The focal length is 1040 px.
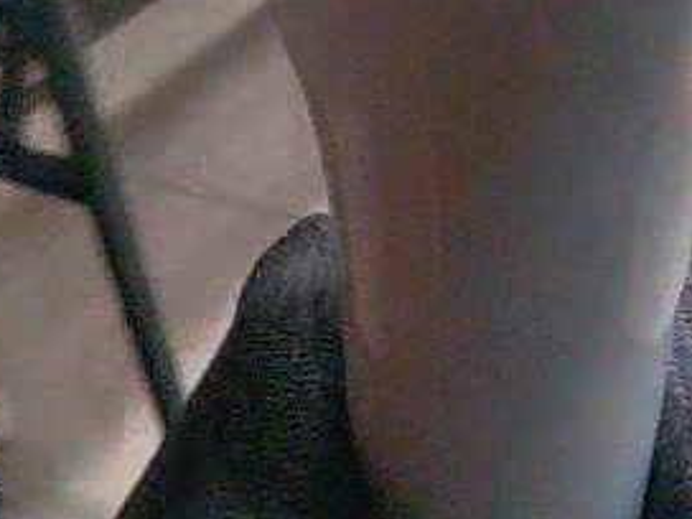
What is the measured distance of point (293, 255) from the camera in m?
0.078

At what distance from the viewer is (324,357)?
2.67 inches

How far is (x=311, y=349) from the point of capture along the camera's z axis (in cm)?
6.8

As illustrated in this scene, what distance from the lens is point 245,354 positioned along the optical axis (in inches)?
2.73

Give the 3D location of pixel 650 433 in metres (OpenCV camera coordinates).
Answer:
(0.019, 0.011, 0.064)

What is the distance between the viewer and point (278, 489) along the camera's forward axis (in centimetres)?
6.2

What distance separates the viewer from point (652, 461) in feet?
0.220

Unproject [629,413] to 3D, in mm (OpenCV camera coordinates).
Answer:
(16, 9, 60)

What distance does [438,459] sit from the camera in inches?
2.40

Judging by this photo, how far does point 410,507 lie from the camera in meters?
0.063

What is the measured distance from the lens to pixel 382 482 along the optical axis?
65 millimetres

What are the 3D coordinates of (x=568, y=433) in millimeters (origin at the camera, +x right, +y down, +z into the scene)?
(13, 10, 59)
